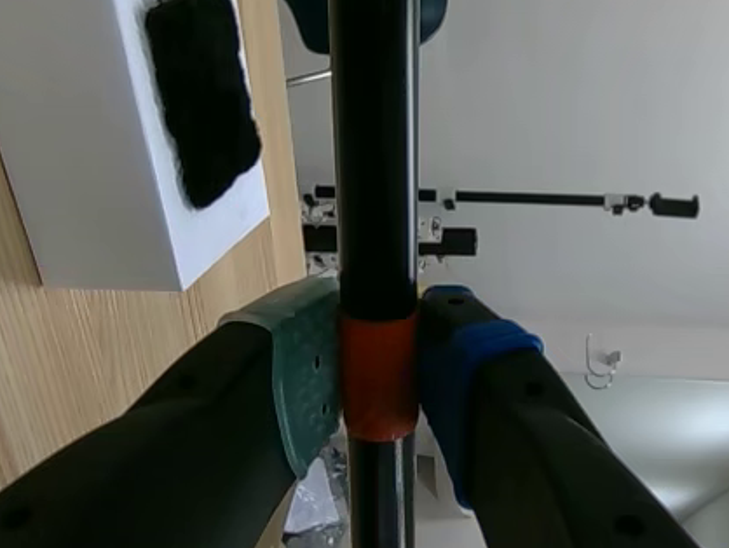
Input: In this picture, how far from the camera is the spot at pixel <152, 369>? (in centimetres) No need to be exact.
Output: 45 cm
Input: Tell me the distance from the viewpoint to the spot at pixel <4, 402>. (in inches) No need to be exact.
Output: 13 in
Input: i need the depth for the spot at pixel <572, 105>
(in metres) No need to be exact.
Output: 1.63 m
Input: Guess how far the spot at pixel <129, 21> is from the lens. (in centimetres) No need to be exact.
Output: 28 cm
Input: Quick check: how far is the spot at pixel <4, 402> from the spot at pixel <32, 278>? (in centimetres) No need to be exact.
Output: 6 cm
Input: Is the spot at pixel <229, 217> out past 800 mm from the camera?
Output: nope
